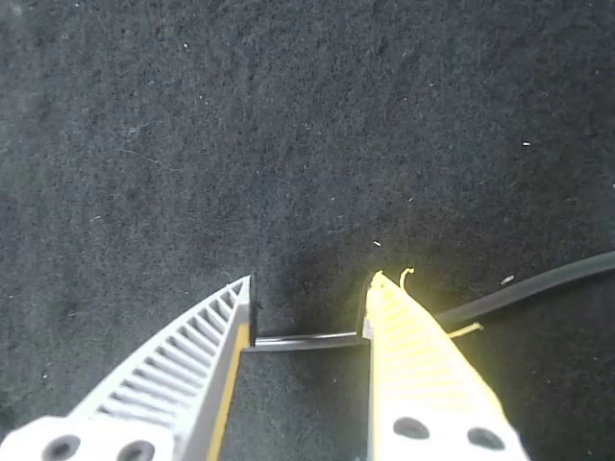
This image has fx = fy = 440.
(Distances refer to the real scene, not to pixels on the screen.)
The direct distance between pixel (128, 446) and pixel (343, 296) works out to 3.1 inches.
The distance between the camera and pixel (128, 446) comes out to 2.7 inches.
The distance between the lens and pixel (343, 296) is 5.3 inches.
